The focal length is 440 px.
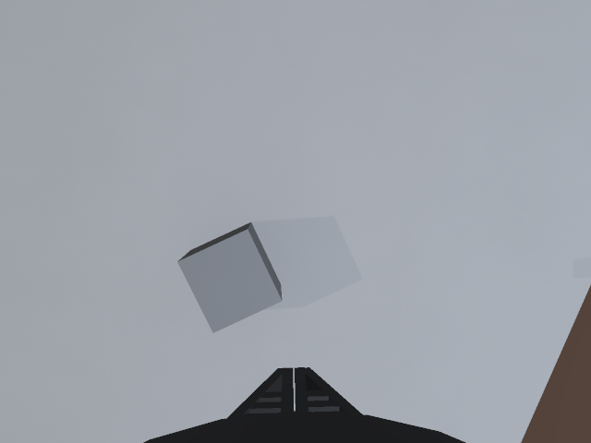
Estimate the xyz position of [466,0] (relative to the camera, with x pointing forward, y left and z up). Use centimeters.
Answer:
(23.1, -9.0, 11.6)

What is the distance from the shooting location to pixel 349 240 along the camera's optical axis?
0.241m

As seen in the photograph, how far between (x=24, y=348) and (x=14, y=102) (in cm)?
12.9

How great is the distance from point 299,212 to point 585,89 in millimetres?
169

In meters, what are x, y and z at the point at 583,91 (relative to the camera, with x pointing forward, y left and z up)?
(0.239, -0.156, 0.070)

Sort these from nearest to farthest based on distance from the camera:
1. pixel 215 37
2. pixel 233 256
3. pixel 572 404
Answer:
1. pixel 233 256
2. pixel 215 37
3. pixel 572 404

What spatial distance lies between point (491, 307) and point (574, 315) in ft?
0.161

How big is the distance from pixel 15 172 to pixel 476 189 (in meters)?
0.245

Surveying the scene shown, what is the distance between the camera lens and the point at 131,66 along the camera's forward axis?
0.226m

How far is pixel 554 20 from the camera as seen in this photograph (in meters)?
0.235

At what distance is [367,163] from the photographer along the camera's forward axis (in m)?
0.237

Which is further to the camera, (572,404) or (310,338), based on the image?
(572,404)

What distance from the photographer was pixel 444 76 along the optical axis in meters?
0.235

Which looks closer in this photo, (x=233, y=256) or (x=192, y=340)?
(x=233, y=256)

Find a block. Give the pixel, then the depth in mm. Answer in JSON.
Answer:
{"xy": [231, 277], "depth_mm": 206}

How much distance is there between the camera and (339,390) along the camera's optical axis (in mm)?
249

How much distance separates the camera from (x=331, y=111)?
0.765 feet

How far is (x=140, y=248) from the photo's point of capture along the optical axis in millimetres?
235
